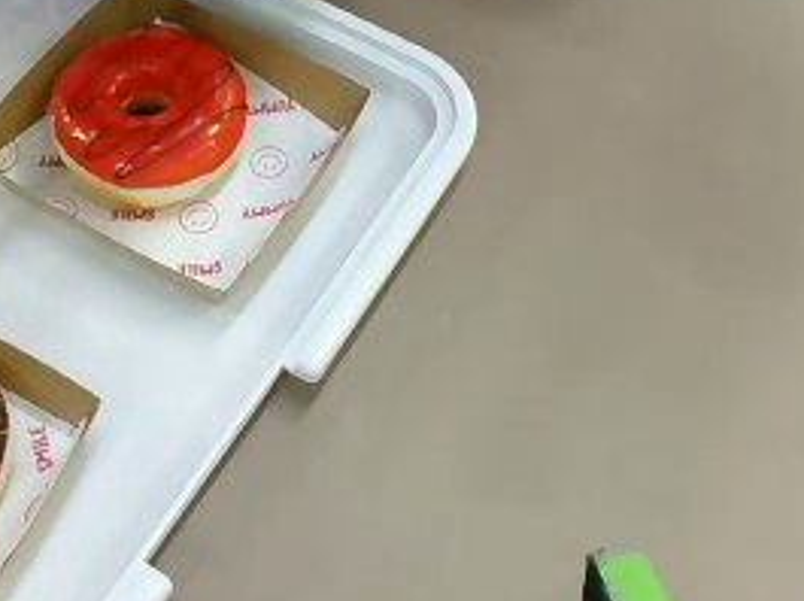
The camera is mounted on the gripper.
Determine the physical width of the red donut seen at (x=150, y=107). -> Roughly 8.7 centimeters.
